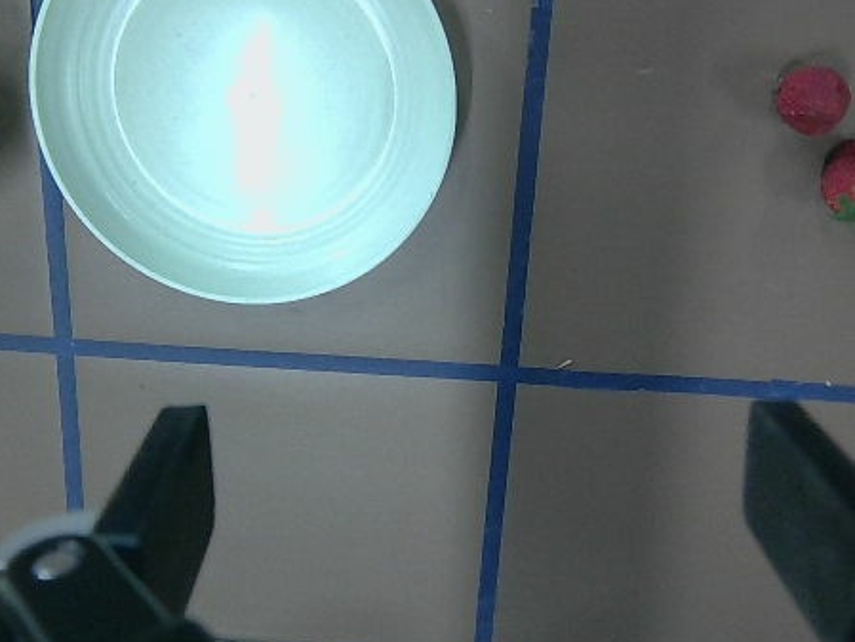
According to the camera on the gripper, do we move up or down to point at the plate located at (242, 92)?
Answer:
Up
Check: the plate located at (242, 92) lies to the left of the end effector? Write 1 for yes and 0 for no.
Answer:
1
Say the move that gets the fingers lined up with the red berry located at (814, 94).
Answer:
Right 16.3 centimetres and up 3.7 centimetres
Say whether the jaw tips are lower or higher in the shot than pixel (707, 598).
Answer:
Higher
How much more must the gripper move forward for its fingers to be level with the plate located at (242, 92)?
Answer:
28.2 centimetres
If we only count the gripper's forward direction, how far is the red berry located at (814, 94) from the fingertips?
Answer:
25.8 centimetres
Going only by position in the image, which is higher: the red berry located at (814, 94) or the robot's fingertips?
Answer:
The red berry located at (814, 94)
